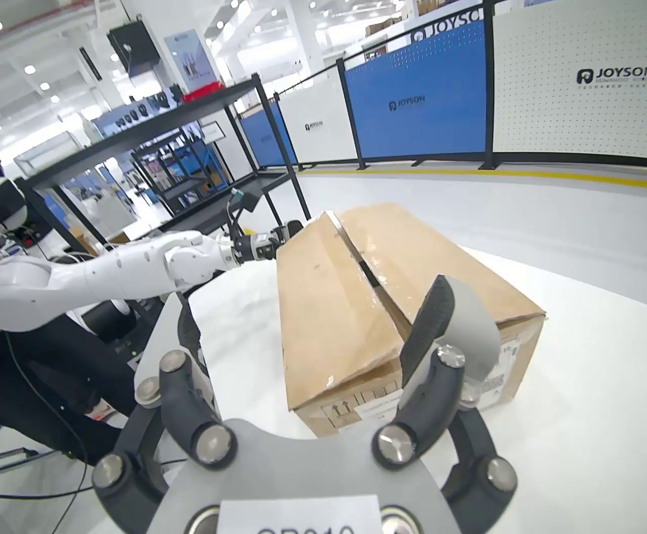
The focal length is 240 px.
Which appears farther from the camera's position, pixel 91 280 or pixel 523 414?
pixel 91 280

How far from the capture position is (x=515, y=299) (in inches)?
7.81

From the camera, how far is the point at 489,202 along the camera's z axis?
1.641 metres

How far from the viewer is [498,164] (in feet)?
6.453

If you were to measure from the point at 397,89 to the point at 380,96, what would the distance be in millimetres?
203

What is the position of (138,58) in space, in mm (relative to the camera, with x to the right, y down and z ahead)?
(-2059, -2539, 2701)

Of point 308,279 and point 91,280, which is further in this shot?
point 91,280

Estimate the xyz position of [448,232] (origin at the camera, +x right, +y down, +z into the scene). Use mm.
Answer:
(875, -229, 1540)

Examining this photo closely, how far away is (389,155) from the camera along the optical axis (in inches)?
107.02

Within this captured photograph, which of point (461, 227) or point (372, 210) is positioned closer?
point (372, 210)

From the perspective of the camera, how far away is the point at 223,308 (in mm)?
652

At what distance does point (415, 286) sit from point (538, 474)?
0.236 meters

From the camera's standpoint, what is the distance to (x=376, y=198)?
2.269 metres

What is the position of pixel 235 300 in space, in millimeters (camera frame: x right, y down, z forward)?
(-205, 86, 664)

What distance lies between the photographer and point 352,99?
2603mm

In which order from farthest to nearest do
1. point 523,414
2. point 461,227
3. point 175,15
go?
1. point 175,15
2. point 461,227
3. point 523,414

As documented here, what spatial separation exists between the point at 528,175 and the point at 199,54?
3856 millimetres

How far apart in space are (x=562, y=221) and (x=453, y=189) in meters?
0.802

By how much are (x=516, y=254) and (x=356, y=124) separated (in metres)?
2.289

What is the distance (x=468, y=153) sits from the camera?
2098 mm

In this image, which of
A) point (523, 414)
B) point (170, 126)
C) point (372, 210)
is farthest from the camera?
point (170, 126)

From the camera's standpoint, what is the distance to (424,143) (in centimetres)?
234.7

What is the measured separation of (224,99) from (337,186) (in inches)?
84.68
